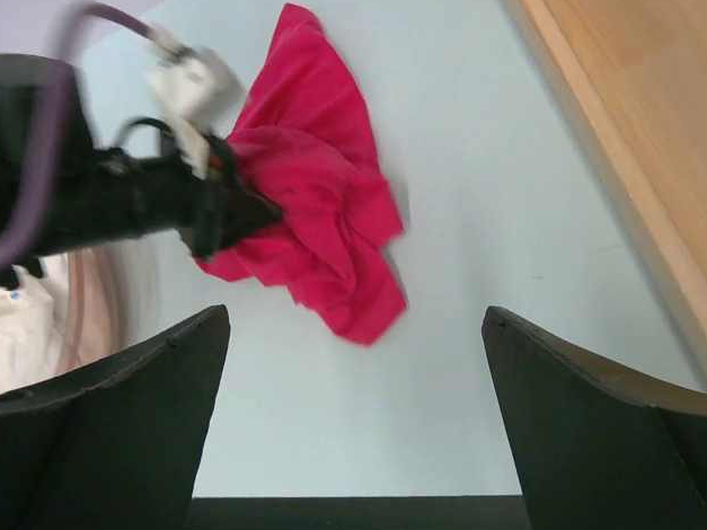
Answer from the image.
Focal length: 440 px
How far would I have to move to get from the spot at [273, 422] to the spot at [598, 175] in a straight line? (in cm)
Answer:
About 37.2 centimeters.
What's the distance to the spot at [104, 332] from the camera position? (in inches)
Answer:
About 20.3 inches.
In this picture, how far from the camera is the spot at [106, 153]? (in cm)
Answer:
About 29.9 centimeters.
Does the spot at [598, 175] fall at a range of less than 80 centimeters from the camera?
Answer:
Yes.
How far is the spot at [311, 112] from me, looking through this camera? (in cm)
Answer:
About 47.6 centimeters.
